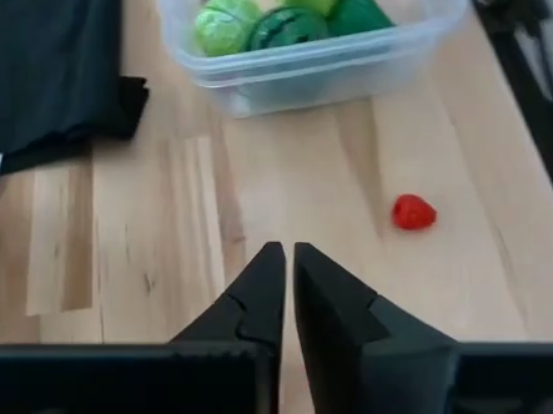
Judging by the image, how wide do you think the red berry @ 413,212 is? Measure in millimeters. Approximately 27 mm.
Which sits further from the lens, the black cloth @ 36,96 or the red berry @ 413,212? The black cloth is more distant.
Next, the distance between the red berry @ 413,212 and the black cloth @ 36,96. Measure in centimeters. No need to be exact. Looks like 30 cm.
